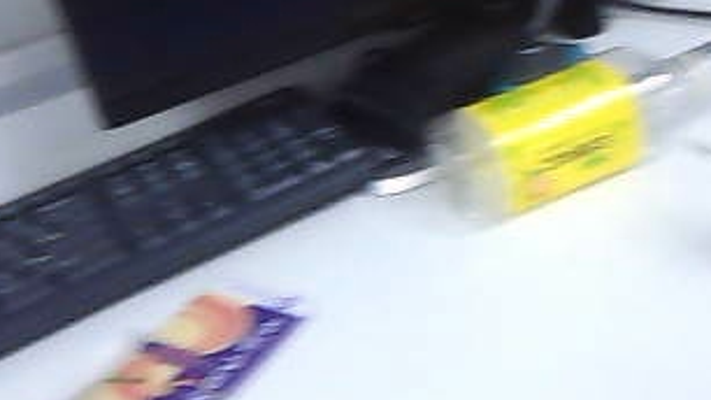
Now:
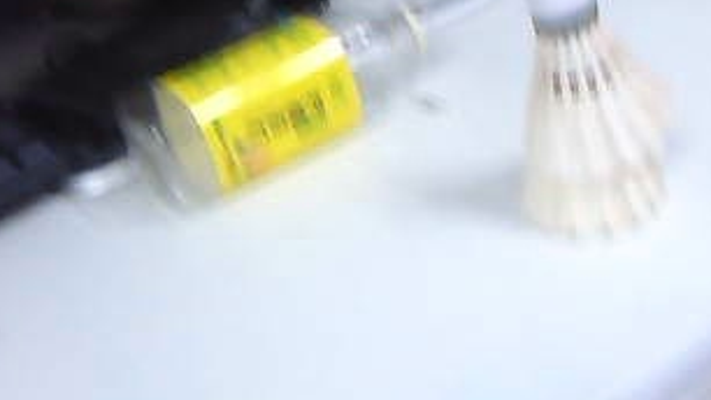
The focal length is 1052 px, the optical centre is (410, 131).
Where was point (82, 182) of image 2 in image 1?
[383, 183]
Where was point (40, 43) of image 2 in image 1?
[348, 46]
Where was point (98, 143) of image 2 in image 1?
[399, 149]
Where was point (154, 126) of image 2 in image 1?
[456, 152]
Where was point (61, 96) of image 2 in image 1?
[369, 102]
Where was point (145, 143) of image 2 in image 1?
[445, 163]
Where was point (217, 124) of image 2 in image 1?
[514, 156]
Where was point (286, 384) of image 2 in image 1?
out of view
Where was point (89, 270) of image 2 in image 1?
[391, 268]
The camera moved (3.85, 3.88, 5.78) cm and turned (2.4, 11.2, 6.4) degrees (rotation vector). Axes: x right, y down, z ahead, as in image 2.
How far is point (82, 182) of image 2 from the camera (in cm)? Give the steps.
In image 1: (383, 183)
Lens distortion: small
Corrected for the turn = (383, 183) rotated by (-2.4, -11.2, -6.4) degrees = (182, 244)
Parallax in x = 182 - 82 = 100 px
Pixels from centre = 182 - 410 = -228 px
Depth = (focal length · move right - pixels from centre · move ahead) / parallax = (1052 · 3.85 - (-228) · 5.78) / 100 = (4050.2 - (-1317.84)) / 100 = 5368.04 / 100 = 53.7 cm
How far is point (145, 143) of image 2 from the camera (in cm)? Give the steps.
In image 1: (445, 163)
Lens distortion: small
Corrected for the turn = (445, 163) rotated by (-2.4, -11.2, -6.4) degrees = (244, 215)
Parallax in x = 244 - 145 = 99 px
Pixels from centre = 244 - 410 = -166 px
Depth = (focal length · move right - pixels from centre · move ahead) / parallax = (1052 · 3.85 - (-166) · 5.78) / 99 = (4050.2 - (-959.48)) / 99 = 5009.68 / 99 = 50.6 cm
